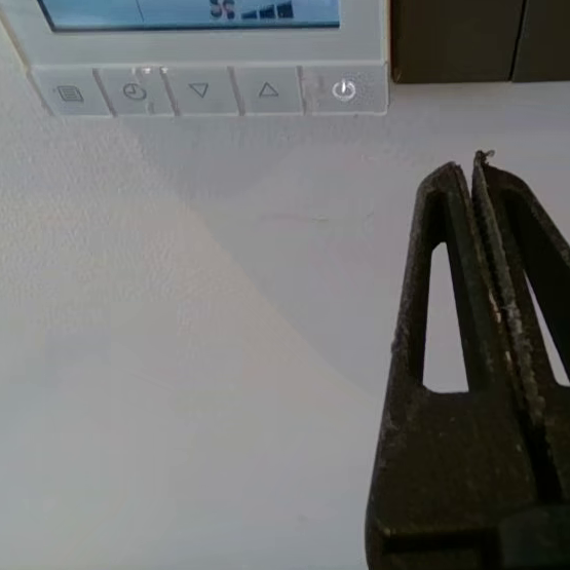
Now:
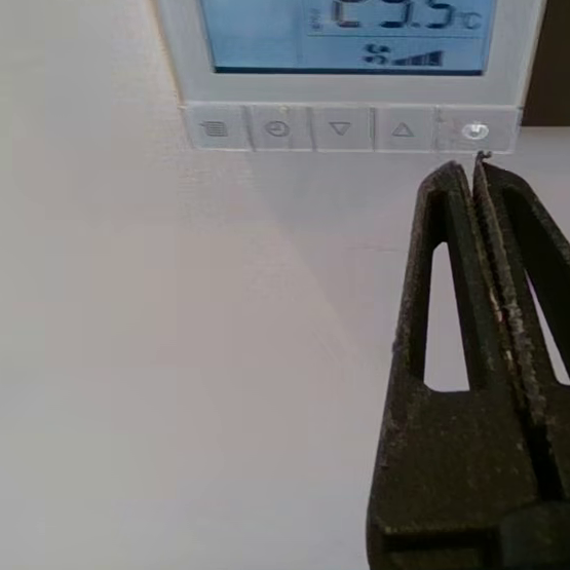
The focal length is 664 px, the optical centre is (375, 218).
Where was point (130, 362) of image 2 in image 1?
[58, 344]
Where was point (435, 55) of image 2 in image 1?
[285, 7]
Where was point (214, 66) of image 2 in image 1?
[51, 25]
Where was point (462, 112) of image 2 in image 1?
[326, 69]
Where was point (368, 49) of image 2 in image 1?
[211, 2]
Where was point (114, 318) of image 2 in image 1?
[32, 300]
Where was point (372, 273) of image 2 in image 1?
[287, 247]
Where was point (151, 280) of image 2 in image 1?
[62, 260]
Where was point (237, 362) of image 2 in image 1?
[167, 341]
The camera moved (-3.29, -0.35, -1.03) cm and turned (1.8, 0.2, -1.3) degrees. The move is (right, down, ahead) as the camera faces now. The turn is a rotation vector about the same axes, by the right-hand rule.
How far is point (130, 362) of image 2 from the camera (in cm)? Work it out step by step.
Match in image 1: (58, 344)
Lens distortion: small
With the camera's turn undone = (58, 344) rotated by (-1.8, -0.2, 1.3) degrees = (50, 359)
Shift in x = 50 - 130 = -80 px
Pixels from centre = 50 - 375 = -325 px
Depth = (focal length * move right - pixels from centre * move ahead) / shift = (664 * (-3.29) - (-325) * (-1.03)) / (-80) = (-2184.56 - 334.75) / (-80) = -2519.31 / (-80) = 31.5 cm
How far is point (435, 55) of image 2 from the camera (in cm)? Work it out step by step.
Match in image 1: (285, 7)
Lens distortion: small
With the camera's turn undone = (285, 7) rotated by (-1.8, -0.2, 1.3) degrees = (288, 28)
Shift in x = 288 - 435 = -147 px
Pixels from centre = 288 - 375 = -87 px
Depth = (focal length * move right - pixels from centre * move ahead) / shift = (664 * (-3.29) - (-87) * (-1.03)) / (-147) = (-2184.56 - 89.61) / (-147) = -2274.17 / (-147) = 15.5 cm
